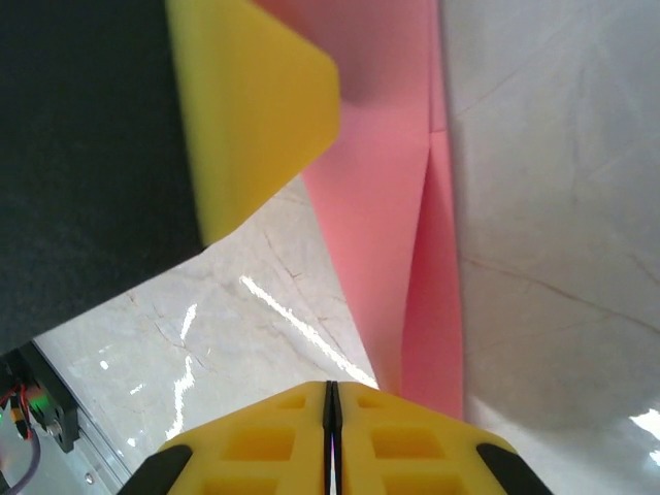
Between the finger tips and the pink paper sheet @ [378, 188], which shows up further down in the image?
the finger tips
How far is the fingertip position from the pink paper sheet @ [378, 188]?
approximately 0.050 meters
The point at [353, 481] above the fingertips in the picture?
no
